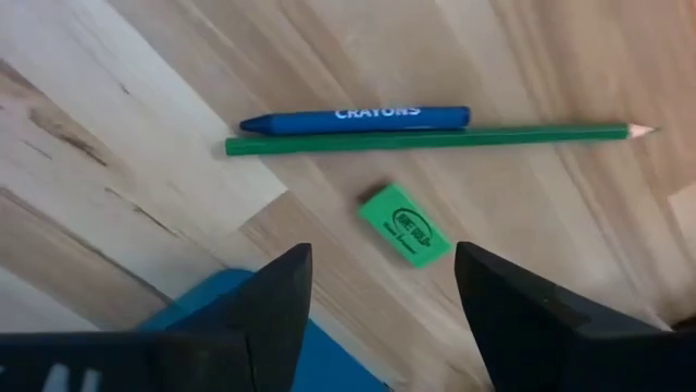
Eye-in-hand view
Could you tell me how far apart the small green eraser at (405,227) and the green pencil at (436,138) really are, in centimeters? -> Close to 4.2 cm.
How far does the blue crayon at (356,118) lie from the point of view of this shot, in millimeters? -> That's 136 mm.
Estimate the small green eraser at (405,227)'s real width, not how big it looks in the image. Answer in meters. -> Best guess: 0.022 m.
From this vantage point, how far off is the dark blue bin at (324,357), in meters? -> 0.198 m, roughly.
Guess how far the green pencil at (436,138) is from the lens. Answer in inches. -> 5.6 in or so.
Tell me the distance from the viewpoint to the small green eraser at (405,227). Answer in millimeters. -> The depth is 159 mm.
